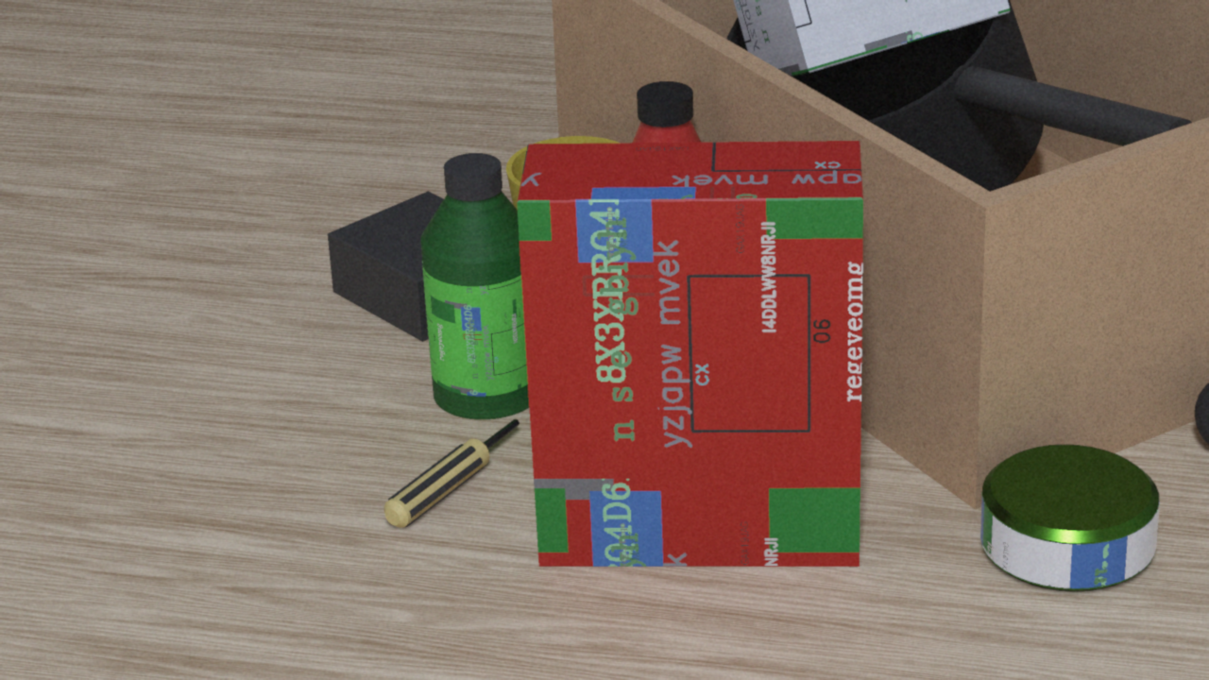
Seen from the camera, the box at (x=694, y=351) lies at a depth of 1.29 m.
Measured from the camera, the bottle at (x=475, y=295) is 1.44 m away.
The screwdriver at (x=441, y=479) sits 1.40 m from the camera.
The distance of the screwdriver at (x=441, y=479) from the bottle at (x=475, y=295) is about 0.10 m.
